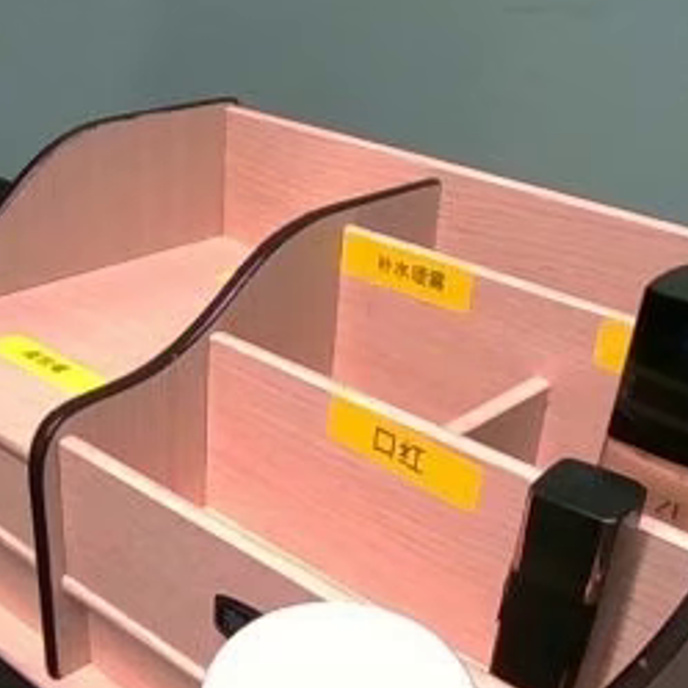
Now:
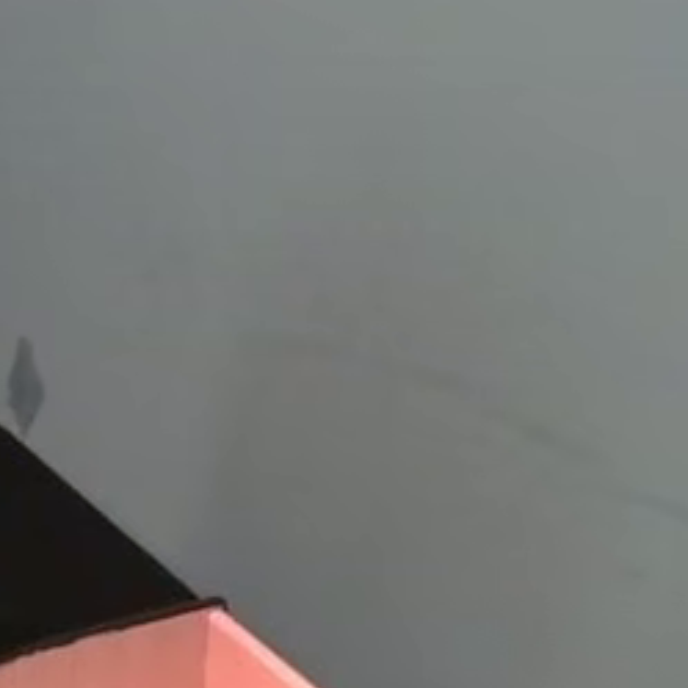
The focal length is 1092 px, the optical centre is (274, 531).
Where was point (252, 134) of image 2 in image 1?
out of view
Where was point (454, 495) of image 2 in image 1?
[378, 57]
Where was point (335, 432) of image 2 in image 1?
[262, 33]
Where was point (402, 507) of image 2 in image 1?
[330, 83]
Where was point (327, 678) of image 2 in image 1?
hidden
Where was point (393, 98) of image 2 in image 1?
out of view
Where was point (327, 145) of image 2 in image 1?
out of view
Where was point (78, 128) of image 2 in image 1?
out of view
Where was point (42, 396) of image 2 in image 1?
out of view
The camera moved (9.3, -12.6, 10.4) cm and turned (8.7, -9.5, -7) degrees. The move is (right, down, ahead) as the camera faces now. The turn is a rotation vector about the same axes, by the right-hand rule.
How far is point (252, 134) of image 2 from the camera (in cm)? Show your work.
Match in image 1: out of view, so can't triangulate
Depth ~ 52.2 cm
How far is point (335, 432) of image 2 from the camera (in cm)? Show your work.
Match in image 1: (262, 33)
Lens distortion: small
With the camera's turn undone = (262, 33) rotated by (-8.7, 9.5, 7) degrees = (489, 228)
Disparity in y = 228 - 432 = -204 px
Pixels from centre = 228 - 531 = -303 px
Depth = (focal length * move down - pixels from centre * move ahead) / disparity = (1092 * (-12.6) - (-303) * 10.4) / (-204) = (-13759.2 - (-3151.2)) / (-204) = -10608 / (-204) = 52.0 cm
